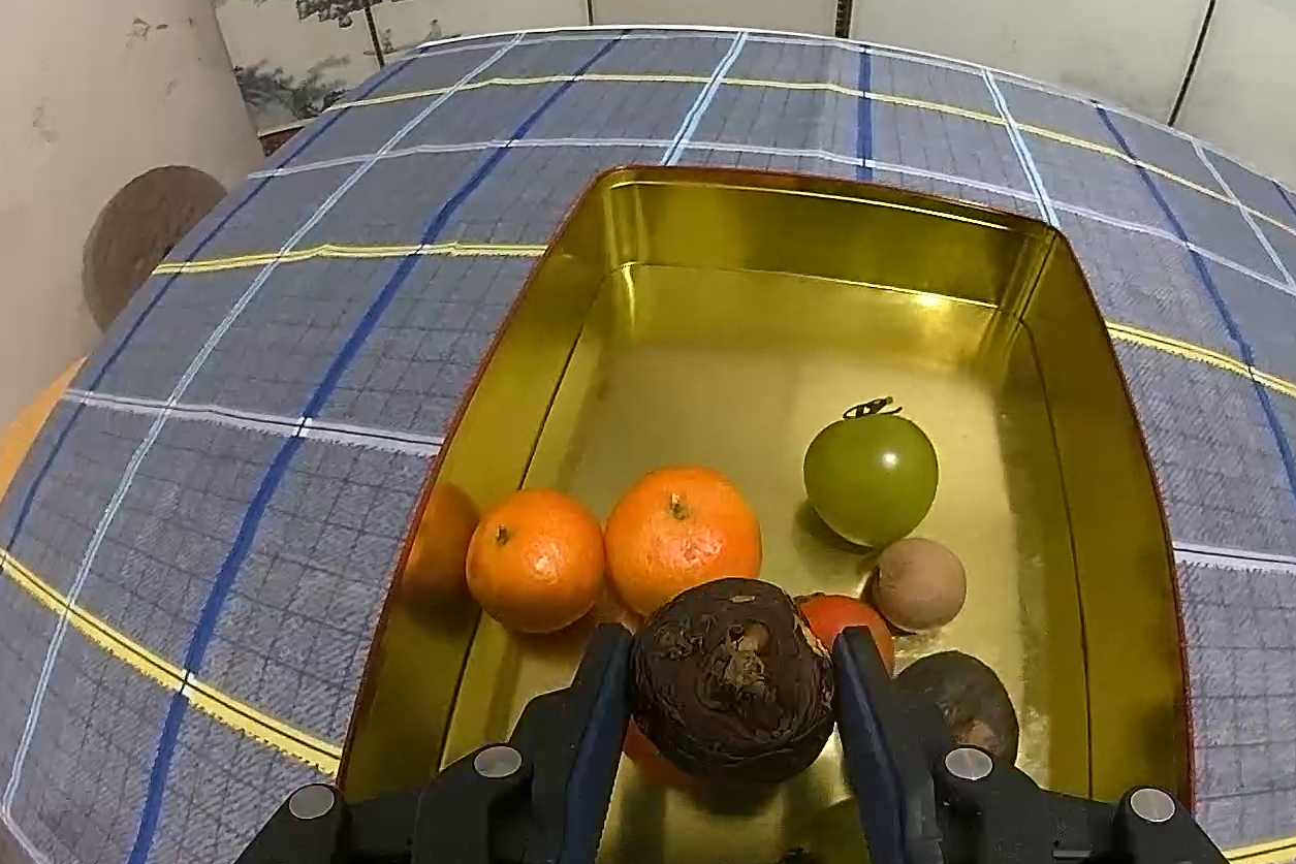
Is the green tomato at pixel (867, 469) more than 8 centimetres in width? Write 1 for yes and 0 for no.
0
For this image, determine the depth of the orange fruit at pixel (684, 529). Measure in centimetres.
~15.0 centimetres
